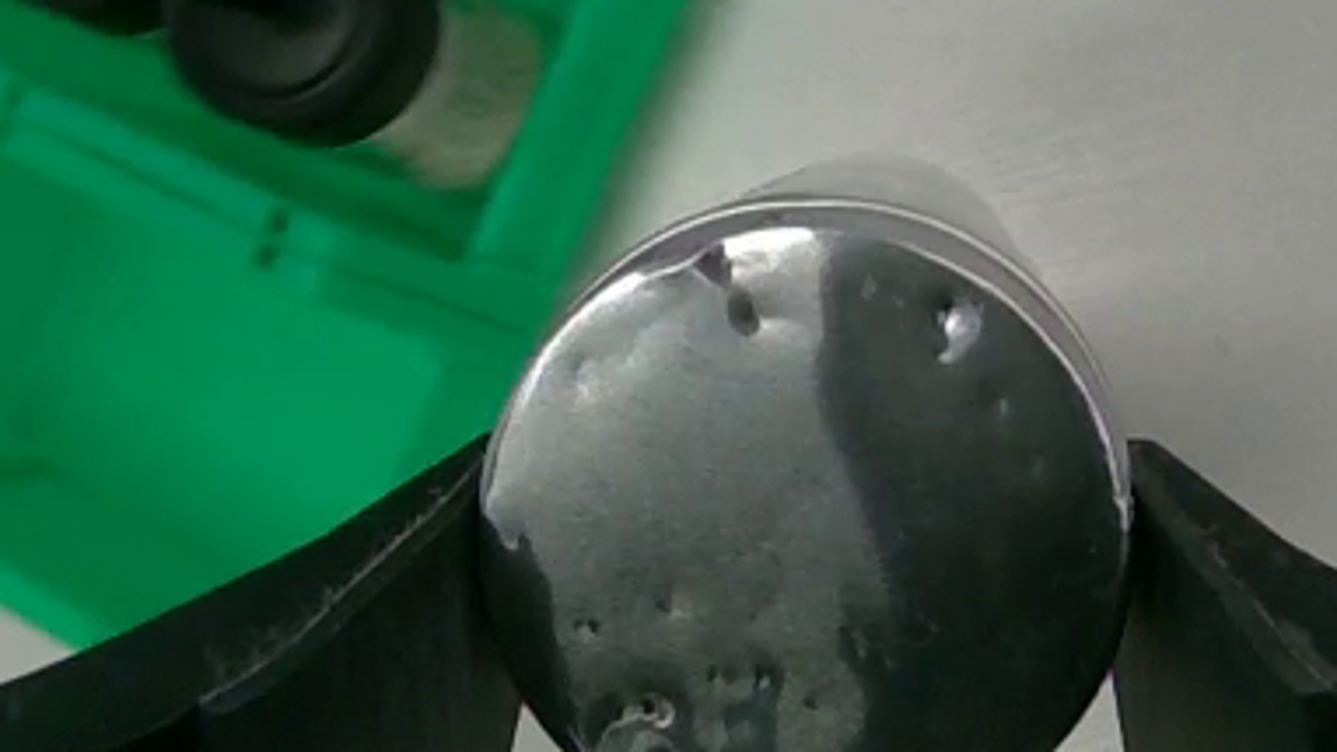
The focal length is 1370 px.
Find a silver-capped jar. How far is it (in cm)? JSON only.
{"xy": [806, 470], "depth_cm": 11.8}
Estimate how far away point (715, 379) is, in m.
0.118
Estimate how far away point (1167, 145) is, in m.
0.392
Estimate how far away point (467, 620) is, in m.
0.121
